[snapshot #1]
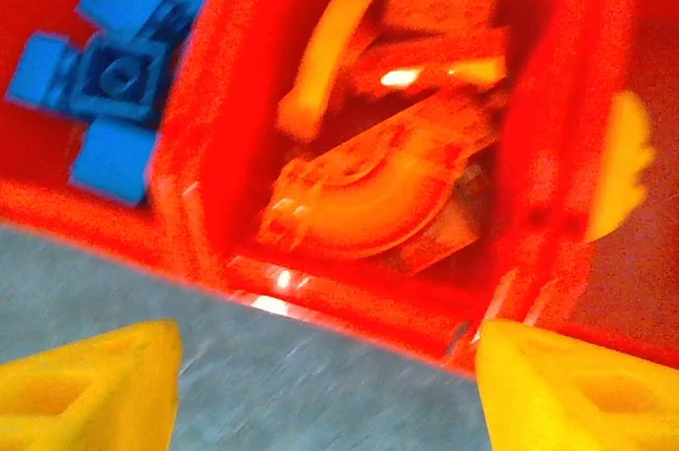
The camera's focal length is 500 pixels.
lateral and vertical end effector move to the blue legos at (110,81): 10 cm left, 1 cm up.
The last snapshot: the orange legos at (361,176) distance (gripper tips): 11 cm.
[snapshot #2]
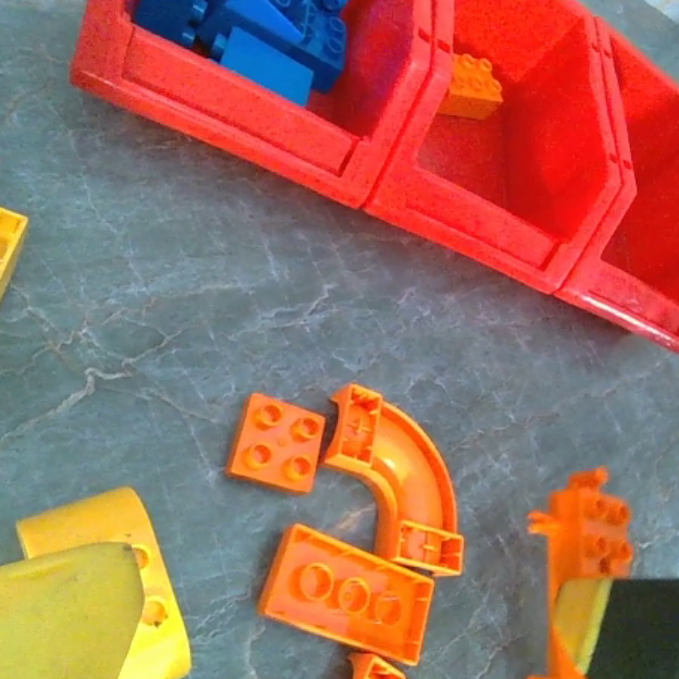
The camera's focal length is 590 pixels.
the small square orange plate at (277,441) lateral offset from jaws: 6 cm left.
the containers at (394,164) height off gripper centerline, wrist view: 3 cm up.
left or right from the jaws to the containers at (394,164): Left.
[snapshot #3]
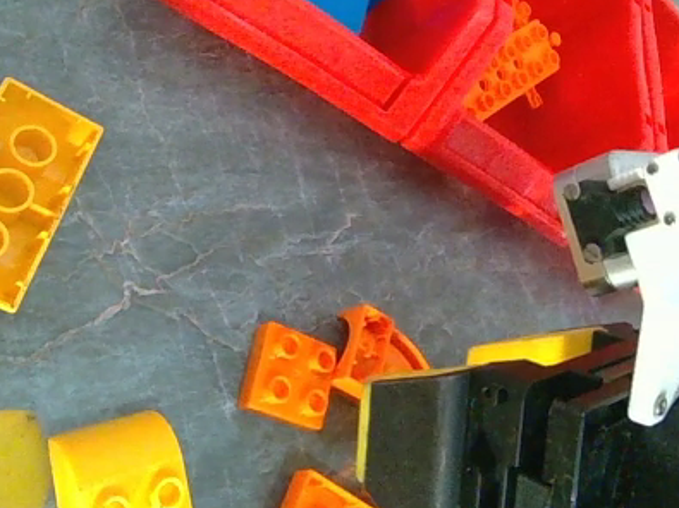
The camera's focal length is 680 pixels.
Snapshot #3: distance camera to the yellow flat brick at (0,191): 19 cm.
